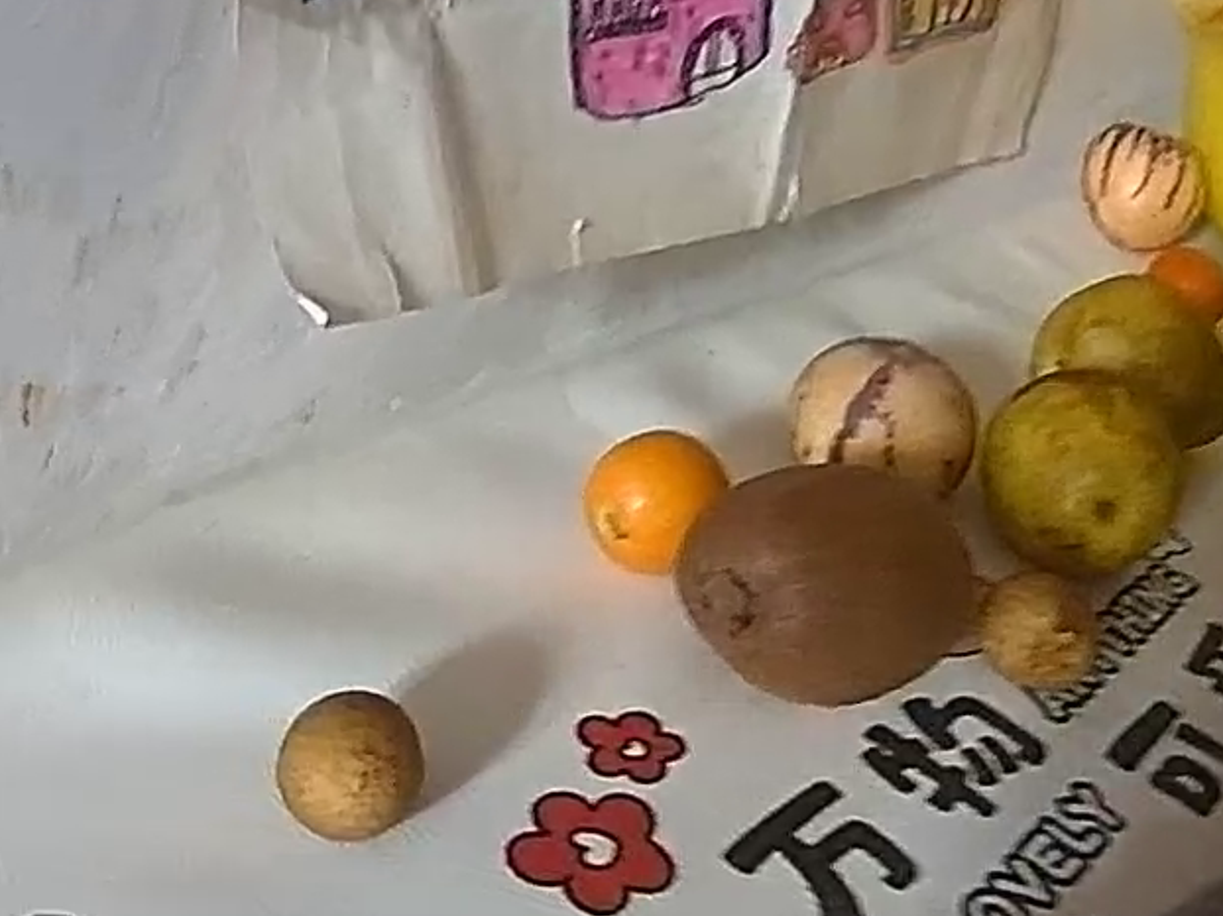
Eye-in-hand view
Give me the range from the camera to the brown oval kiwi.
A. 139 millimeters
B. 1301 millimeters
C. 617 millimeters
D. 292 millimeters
D
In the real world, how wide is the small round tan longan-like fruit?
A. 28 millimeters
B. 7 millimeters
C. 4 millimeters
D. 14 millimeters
A
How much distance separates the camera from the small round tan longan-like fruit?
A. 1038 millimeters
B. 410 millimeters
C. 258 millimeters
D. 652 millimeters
C
